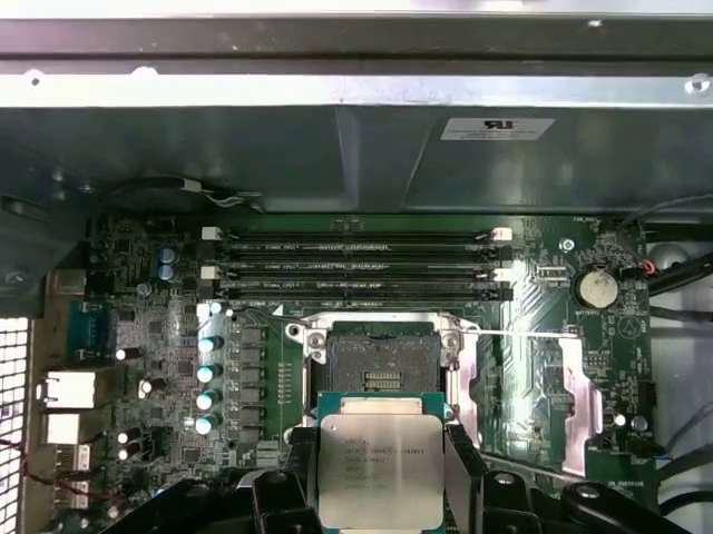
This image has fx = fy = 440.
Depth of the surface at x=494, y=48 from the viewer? 3.5 in
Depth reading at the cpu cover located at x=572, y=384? 7.3 in
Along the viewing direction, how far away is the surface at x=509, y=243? 8.8 in
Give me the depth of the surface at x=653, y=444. 8.8 in
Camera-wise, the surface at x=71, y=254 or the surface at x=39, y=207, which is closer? the surface at x=39, y=207
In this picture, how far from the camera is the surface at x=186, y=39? 3.6 in
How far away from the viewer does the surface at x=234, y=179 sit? 7.4 in
